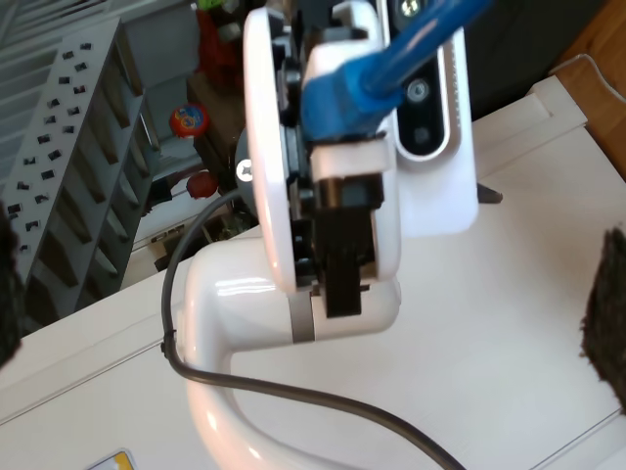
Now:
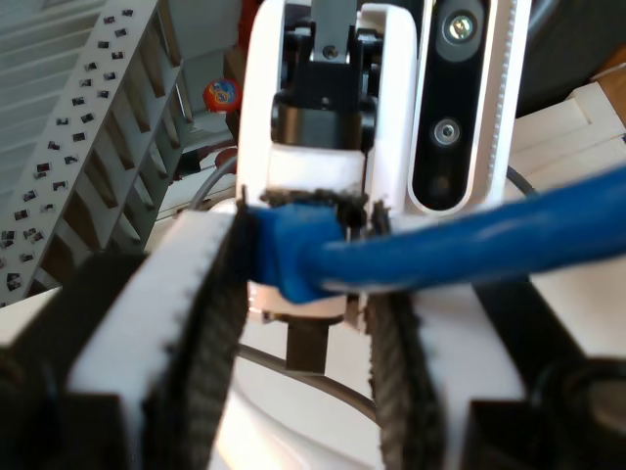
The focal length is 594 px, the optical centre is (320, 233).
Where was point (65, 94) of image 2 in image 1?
[29, 133]
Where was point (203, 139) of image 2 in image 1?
[172, 165]
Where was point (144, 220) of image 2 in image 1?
[119, 253]
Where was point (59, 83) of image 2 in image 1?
[22, 123]
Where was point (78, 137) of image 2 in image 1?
[47, 175]
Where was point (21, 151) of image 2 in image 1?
out of view
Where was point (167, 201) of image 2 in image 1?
[141, 231]
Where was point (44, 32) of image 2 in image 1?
[3, 73]
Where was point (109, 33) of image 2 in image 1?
[69, 68]
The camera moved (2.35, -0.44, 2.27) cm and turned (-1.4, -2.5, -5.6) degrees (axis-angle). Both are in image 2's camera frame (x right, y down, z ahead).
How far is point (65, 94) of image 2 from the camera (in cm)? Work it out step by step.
Same point in image 1: (29, 133)
Lens distortion: small
Corrected for the turn = (29, 133) rotated by (1.4, 2.5, 5.6) degrees = (71, 94)
Shift in x = 71 - 65 = 6 px, too small to triangulate
Depth ≈ 336.3 cm
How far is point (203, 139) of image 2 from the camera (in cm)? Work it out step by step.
Same point in image 1: (172, 165)
Lens distortion: small
Corrected for the turn = (172, 165) rotated by (1.4, 2.5, 5.6) degrees = (207, 138)
Shift in x = 207 - 203 = 4 px, too small to triangulate
Depth ≈ 492.5 cm
